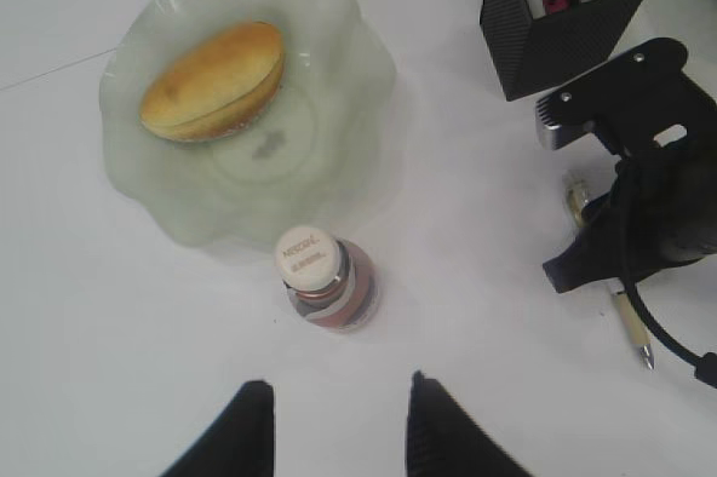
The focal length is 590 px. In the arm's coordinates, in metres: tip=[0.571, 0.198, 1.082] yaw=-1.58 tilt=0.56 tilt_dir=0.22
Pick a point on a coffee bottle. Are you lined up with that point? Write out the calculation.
Coffee bottle: pixel (323, 280)
Spot straight below the gripper: (396, 386)
Error right in the image: about -0.029 m
Error up in the image: about 0.054 m
Image right, in the arm's axes = (cos(yaw), sin(yaw)) = (cos(-1.58), sin(-1.58)) = (-0.009, -1.000)
Image up, in the arm's axes = (-sin(yaw), cos(yaw)) = (1.000, -0.009)
Move = error right * image right + error up * image up = -0.029 * (-0.009, -1.000) + 0.054 * (1.000, -0.009) = (0.054, 0.029) m
Target = tip + move = (0.571, 0.198) + (0.054, 0.029) = (0.625, 0.227) m
Length of the move = sqrt(0.054^2 + 0.029^2) = 0.061 m
Lined up (within 0.02 m)? 0.061 >= 0.02, so no
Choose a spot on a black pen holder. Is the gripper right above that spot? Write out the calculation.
Black pen holder: pixel (554, 36)
Spot straight below the gripper: (396, 386)
Error right in the image: about 0.102 m
Error up in the image: about 0.217 m
Image right, in the arm's axes = (cos(yaw), sin(yaw)) = (cos(-1.58), sin(-1.58)) = (-0.009, -1.000)
Image up, in the arm's axes = (-sin(yaw), cos(yaw)) = (1.000, -0.009)
Move = error right * image right + error up * image up = 0.102 * (-0.009, -1.000) + 0.217 * (1.000, -0.009) = (0.216, -0.104) m
Target = tip + move = (0.571, 0.198) + (0.216, -0.104) = (0.787, 0.094) m
Length of the move = sqrt(0.216^2 + (-0.104)^2) = 0.240 m
Lined up (within 0.02 m)? 0.240 >= 0.02, so no
